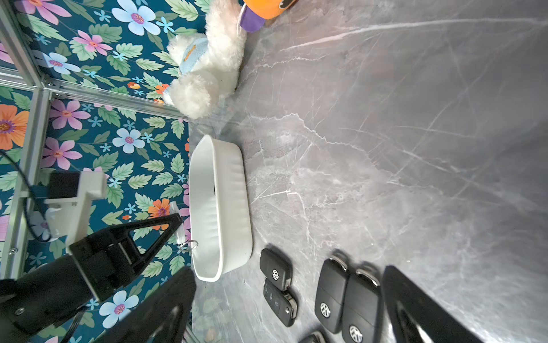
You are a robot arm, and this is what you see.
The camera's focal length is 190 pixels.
do i go right to grab the box at <225, 208>? Answer in JSON. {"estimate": false}
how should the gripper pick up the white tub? pinch one side wall by the rim
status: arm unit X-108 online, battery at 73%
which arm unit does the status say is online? unit X-108
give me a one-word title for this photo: tabletop
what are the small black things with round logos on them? they look like car key fobs.
How far from the camera would you say the box at <225, 208> is? Measure in metres. Answer in JSON. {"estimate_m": 0.31}
